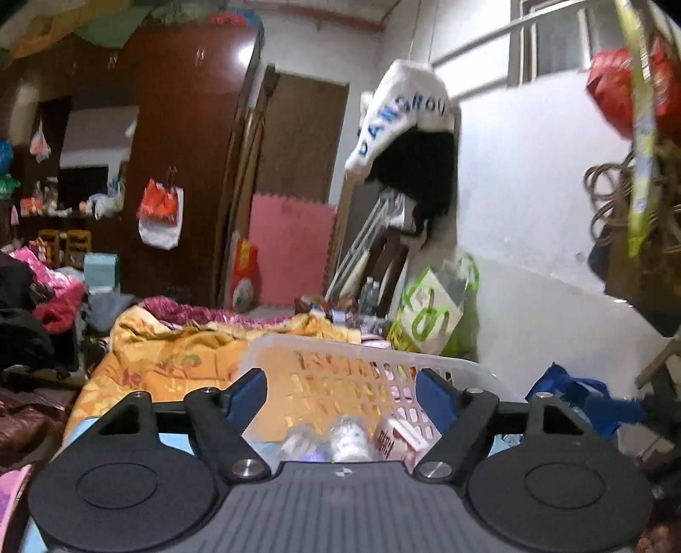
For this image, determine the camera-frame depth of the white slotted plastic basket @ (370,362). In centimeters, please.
around 34.3 centimeters
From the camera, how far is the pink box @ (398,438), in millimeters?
around 309 millimeters
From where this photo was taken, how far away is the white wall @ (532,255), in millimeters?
around 836 millimeters
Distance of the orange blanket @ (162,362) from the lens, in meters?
around 0.820 meters
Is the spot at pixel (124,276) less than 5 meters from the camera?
yes
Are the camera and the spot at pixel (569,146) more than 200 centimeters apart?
no
